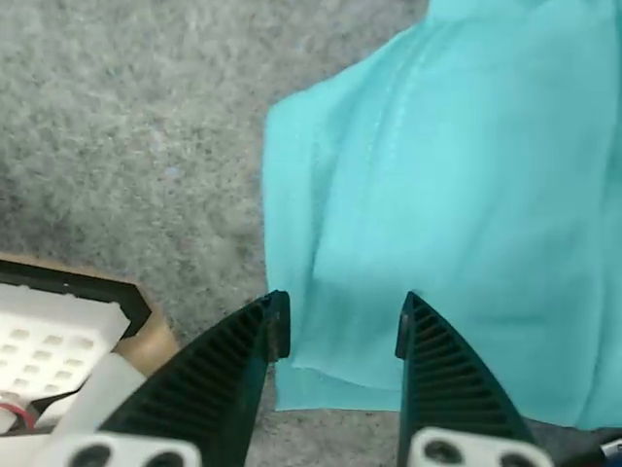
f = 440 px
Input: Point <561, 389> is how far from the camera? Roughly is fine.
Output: 6 inches, roughly.
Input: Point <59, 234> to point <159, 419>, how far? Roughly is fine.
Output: 4 inches or so.
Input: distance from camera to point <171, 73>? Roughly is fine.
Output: Approximately 5 inches.
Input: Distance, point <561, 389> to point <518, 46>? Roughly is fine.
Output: About 5 inches apart.
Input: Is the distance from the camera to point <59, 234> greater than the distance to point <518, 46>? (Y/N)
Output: Y
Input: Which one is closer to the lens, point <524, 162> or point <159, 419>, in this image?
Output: Should be point <159, 419>.
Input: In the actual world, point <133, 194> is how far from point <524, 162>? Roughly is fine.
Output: That's roughly 5 inches.
